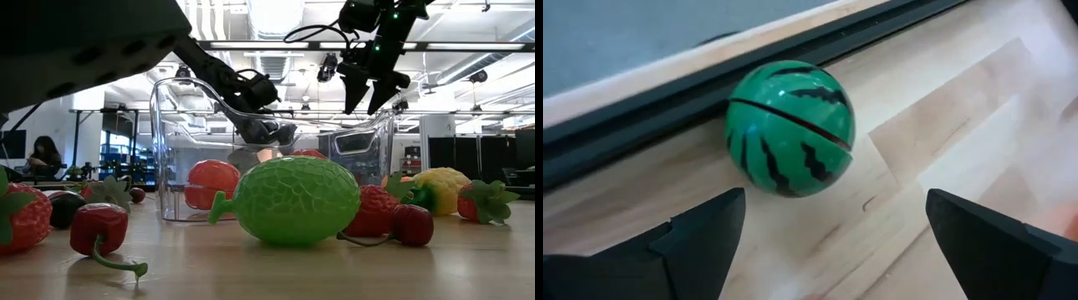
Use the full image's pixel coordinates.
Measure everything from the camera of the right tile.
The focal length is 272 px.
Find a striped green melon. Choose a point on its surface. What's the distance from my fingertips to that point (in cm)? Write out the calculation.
Where the fingertips would meet: at (838, 199), depth ≈ 11.0 cm
Striped green melon: at (789, 127), depth ≈ 10.5 cm
Forward = object depth − fingertip depth = 10.5 − 11.0 = -0.5 cm
Right of the fingertips ≈ -1.9 cm
Down from the fingertips ≈ -2.9 cm
Total distance = √(forward² + right² + down²) = √((-0.5)² + (-1.9)² + (-2.9)²) = 3.5 cm
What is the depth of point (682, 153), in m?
0.14
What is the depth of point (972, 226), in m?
0.08
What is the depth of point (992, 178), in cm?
21.5
